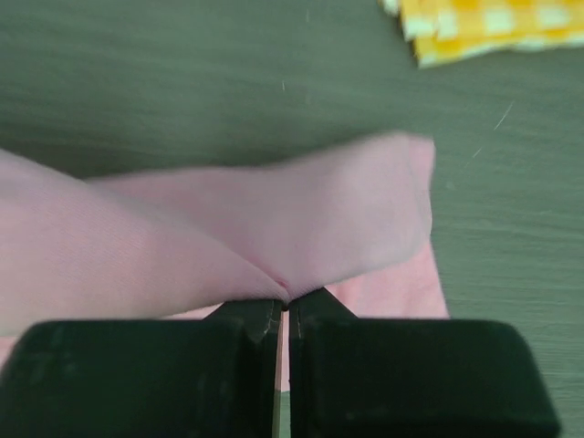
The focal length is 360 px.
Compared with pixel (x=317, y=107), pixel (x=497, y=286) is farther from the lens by 1.8 in.
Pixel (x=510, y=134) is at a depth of 12.1 in.
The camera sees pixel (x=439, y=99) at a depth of 11.5 in.
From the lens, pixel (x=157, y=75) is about 9.7 in away.
